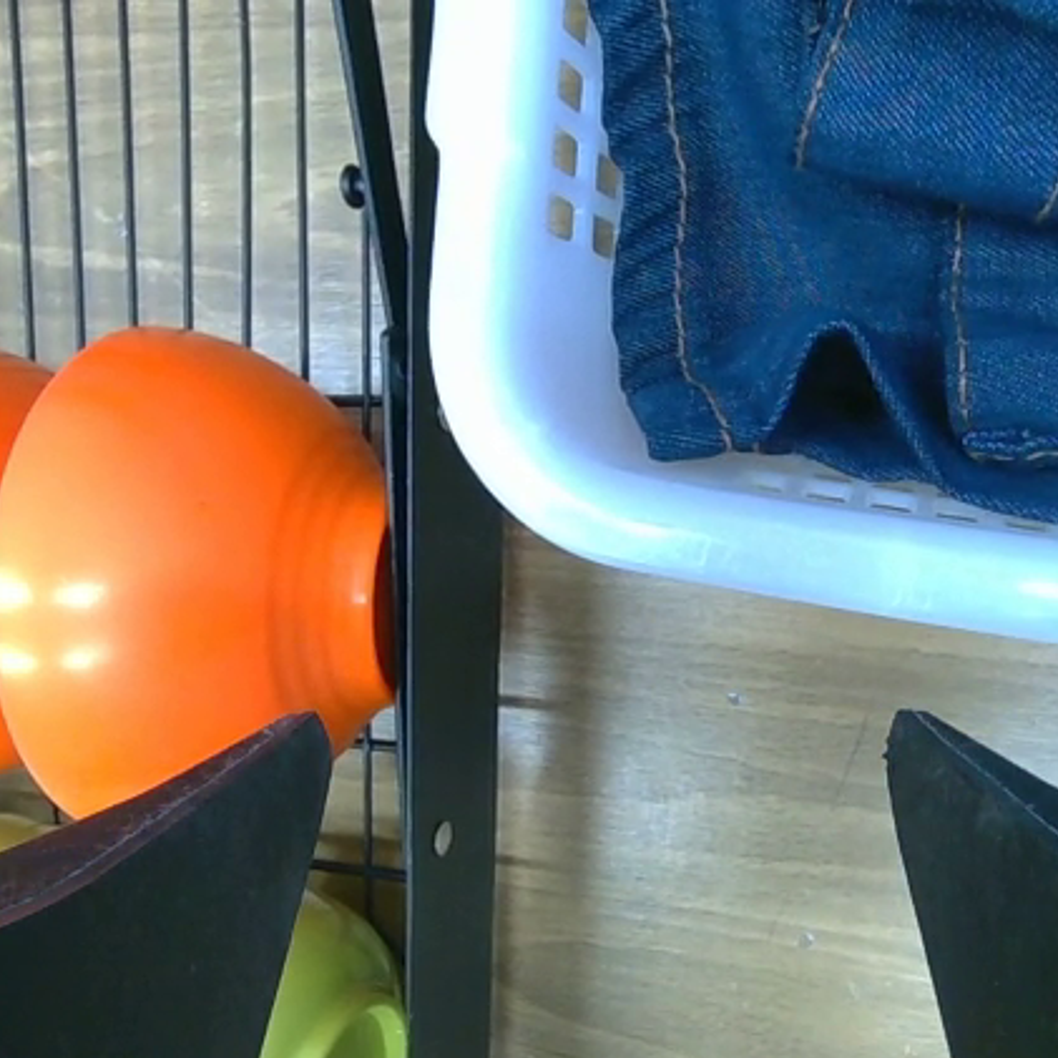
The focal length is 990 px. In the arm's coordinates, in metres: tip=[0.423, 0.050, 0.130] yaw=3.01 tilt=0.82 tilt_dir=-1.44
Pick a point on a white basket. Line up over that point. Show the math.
White basket: pixel (526, 214)
Spot straight below the gripper: (734, 648)
Offset right in the image ~ -0.015 m
Offset up in the image ~ 0.081 m
Image right, in the arm's axes = (cos(yaw), sin(yaw)) = (cos(3.01), sin(3.01)) = (-0.991, 0.131)
Image up, in the arm's axes = (-sin(yaw), cos(yaw)) = (-0.131, -0.991)
Move = offset right * image right + offset up * image up = -0.015 * (-0.991, 0.131) + 0.081 * (-0.131, -0.991) = (0.004, -0.082) m
New position = tip + move = (0.423, 0.050) + (0.004, -0.082) = (0.427, -0.032) m
Length of the move = sqrt(0.004**2 + (-0.082)**2) = 0.082 m
Lined up already (within 0.02 m)? 0.082 >= 0.02, so no
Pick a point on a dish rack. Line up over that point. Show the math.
Dish rack: pixel (59, 174)
Spot straight below the gripper: (734, 648)
Offset right in the image ~ -0.196 m
Offset up in the image ~ 0.135 m
Image right, in the arm's axes = (cos(yaw), sin(yaw)) = (cos(3.01), sin(3.01)) = (-0.991, 0.131)
Image up, in the arm's axes = (-sin(yaw), cos(yaw)) = (-0.131, -0.991)
Move = offset right * image right + offset up * image up = -0.196 * (-0.991, 0.131) + 0.135 * (-0.131, -0.991) = (0.177, -0.159) m
New position = tip + move = (0.423, 0.050) + (0.177, -0.159) = (0.600, -0.109) m
Length of the move = sqrt(0.177**2 + (-0.159)**2) = 0.238 m
Lined up already (within 0.02 m)? 0.238 >= 0.02, so no
